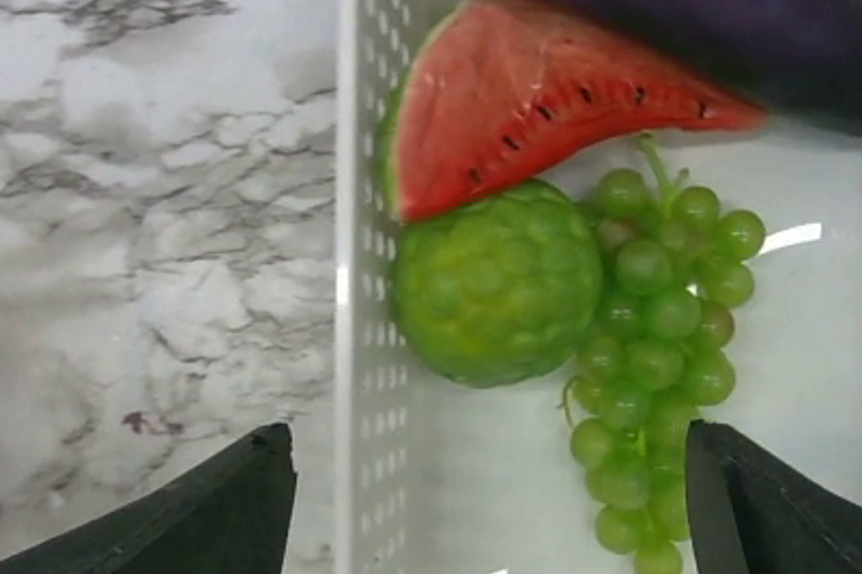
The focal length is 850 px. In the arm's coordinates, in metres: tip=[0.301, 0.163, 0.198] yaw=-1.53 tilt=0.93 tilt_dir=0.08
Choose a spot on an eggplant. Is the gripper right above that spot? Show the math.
Eggplant: at (746, 13)
Where the gripper would land: (538, 413)
Offset right in the picture: about 0.069 m
Offset up in the picture: about 0.124 m
Picture right, in the arm's axes = (cos(yaw), sin(yaw)) = (cos(-1.53), sin(-1.53)) = (0.041, -0.999)
Picture up, in the arm's axes = (-sin(yaw), cos(yaw)) = (0.999, 0.041)
Move = offset right * picture right + offset up * picture up = 0.069 * (0.041, -0.999) + 0.124 * (0.999, 0.041) = (0.127, -0.064) m
Target = tip + move = (0.301, 0.163) + (0.127, -0.064) = (0.428, 0.099) m
Distance to move = sqrt(0.127^2 + (-0.064)^2) = 0.142 m
Lined up (within 0.02 m)? 0.142 >= 0.02, so no
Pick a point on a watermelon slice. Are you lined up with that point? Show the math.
Watermelon slice: at (516, 82)
Where the gripper would land: (538, 413)
Offset right in the picture: about -0.003 m
Offset up in the picture: about 0.109 m
Picture right, in the arm's axes = (cos(yaw), sin(yaw)) = (cos(-1.53), sin(-1.53)) = (0.041, -0.999)
Picture up, in the arm's axes = (-sin(yaw), cos(yaw)) = (0.999, 0.041)
Move = offset right * picture right + offset up * picture up = -0.003 * (0.041, -0.999) + 0.109 * (0.999, 0.041) = (0.109, 0.007) m
Target = tip + move = (0.301, 0.163) + (0.109, 0.007) = (0.410, 0.170) m
Distance to move = sqrt(0.109^2 + 0.007^2) = 0.109 m
Lined up (within 0.02 m)? 0.109 >= 0.02, so no
